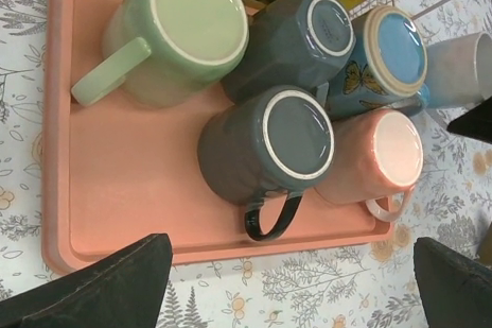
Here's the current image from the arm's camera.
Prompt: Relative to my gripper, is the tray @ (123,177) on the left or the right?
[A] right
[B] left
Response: [B]

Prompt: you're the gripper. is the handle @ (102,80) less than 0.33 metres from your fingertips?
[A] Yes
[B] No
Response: [A]

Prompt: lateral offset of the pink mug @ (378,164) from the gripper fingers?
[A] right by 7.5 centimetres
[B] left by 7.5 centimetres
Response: [A]

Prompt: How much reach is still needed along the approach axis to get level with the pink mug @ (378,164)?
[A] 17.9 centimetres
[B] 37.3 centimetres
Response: [A]

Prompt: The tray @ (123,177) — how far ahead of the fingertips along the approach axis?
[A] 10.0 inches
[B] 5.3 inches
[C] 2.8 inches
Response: [B]

